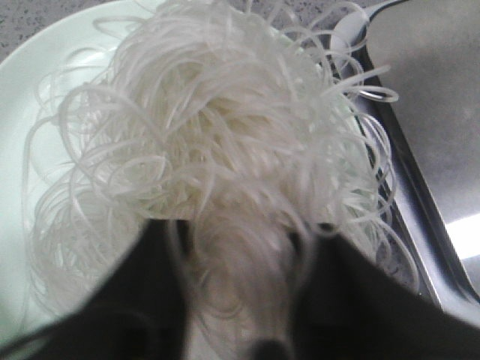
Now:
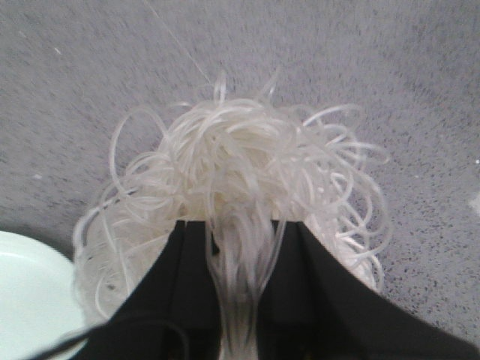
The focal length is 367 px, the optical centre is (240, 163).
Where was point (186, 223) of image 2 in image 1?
on the gripper
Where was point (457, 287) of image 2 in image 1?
out of view
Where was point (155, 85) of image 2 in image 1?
out of view
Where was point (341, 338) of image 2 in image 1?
on the gripper
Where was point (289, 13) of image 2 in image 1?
out of view
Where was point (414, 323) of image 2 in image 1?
on the gripper
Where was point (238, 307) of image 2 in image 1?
moved
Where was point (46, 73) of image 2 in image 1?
out of view
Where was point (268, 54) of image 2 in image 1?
out of view
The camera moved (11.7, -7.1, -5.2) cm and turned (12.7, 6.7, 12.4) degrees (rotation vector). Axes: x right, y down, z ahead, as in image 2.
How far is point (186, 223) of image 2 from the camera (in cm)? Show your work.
Match in image 1: it moves with the camera, so can't triangulate
Depth: about 11.1 cm
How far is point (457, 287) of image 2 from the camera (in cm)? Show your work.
Match in image 1: out of view, so can't triangulate
Depth: about 28.1 cm
